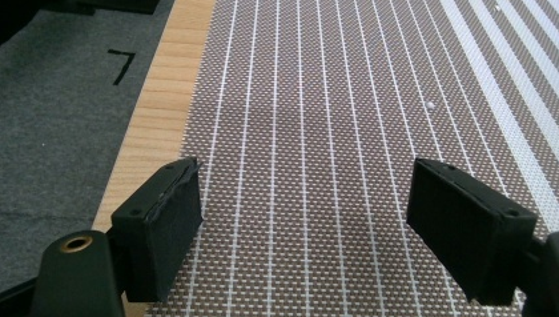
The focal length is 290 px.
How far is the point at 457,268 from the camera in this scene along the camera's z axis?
0.073 m

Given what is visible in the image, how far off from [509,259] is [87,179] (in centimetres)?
92.0

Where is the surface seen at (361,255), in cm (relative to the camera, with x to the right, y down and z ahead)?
(3.0, 3.5, 10.4)

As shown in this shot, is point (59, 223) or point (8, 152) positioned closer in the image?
point (59, 223)

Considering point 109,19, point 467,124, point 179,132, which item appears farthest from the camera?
point 109,19

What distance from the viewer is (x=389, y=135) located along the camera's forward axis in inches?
5.28

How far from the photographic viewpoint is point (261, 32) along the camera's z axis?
6.37 inches

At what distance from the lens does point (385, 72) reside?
0.156m

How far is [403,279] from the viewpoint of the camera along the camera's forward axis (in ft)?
0.333

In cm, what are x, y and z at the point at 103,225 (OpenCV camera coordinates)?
(-6.2, 2.4, 10.1)

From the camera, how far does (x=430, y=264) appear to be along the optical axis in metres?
0.105

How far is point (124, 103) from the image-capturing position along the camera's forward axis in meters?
0.927

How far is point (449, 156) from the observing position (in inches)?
5.18

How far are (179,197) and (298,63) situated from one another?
0.104 m

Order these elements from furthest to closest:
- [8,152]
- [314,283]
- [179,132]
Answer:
[8,152] → [179,132] → [314,283]

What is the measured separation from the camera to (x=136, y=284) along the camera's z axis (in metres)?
0.065

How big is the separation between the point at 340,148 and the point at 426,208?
0.163 ft

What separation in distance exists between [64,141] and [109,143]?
0.410ft

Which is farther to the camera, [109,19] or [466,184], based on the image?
[109,19]

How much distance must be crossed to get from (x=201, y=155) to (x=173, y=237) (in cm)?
5.1

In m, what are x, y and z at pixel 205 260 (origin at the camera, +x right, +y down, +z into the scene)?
(-0.025, 0.035, 0.098)

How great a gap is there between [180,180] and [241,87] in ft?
0.243
